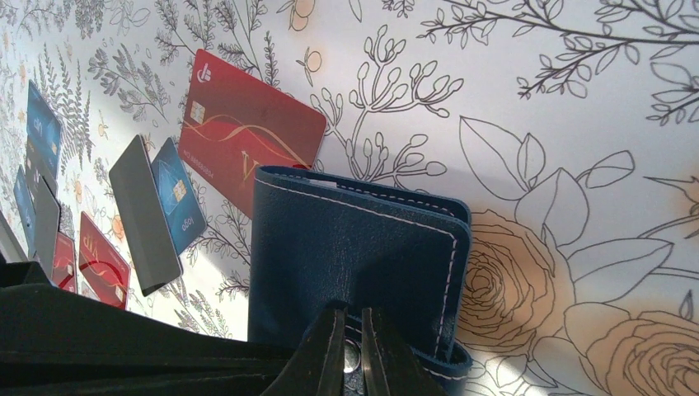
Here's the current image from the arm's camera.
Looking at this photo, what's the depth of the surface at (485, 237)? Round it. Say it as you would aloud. four inches
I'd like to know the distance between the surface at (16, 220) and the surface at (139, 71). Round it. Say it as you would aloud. fourteen inches
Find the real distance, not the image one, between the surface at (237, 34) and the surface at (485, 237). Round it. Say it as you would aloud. five inches
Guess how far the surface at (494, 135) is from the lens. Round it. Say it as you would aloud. four inches
